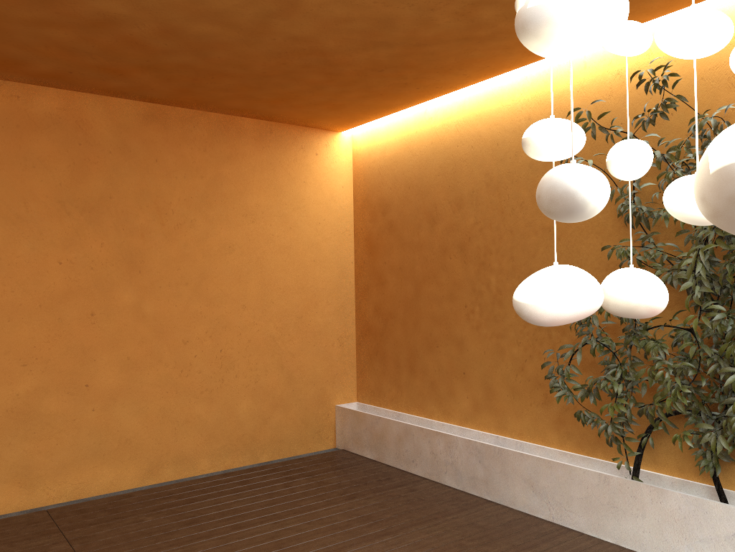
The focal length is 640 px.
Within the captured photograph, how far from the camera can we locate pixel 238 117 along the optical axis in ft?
18.0

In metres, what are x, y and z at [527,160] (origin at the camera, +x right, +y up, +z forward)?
(1.12, 0.81, 4.48)

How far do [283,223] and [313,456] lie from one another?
6.87 ft

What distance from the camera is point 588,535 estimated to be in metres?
3.81

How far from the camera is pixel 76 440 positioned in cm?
466

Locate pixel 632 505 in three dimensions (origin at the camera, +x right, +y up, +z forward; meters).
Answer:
(1.49, -1.29, 3.59)

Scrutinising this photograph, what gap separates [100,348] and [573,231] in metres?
3.51

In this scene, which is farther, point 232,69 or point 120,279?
point 120,279

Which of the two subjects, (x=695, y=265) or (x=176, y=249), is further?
(x=176, y=249)

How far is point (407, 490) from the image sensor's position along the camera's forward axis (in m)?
4.69

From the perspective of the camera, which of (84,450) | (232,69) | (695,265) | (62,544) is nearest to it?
(695,265)

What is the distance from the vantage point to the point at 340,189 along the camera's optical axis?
20.0 ft

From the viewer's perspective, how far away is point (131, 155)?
494 centimetres

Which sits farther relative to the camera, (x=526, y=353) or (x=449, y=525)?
(x=526, y=353)

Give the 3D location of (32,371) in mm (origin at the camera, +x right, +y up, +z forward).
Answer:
(-2369, -678, 4503)

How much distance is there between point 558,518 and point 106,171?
402cm

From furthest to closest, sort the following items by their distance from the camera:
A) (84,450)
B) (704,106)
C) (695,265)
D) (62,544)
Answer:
(84,450) → (62,544) → (704,106) → (695,265)

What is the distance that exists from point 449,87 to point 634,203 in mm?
1686

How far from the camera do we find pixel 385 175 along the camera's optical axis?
579 centimetres

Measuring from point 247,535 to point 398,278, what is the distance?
2.55 m

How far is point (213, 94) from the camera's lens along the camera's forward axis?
485 centimetres

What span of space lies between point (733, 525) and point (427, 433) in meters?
2.26

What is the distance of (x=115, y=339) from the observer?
15.9ft
